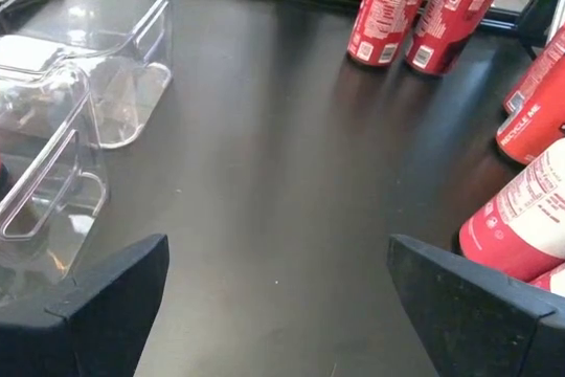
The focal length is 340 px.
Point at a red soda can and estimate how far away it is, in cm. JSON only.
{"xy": [386, 16], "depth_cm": 38.2}
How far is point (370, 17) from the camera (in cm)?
39.3
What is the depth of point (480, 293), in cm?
6.8
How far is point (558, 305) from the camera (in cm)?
6.1
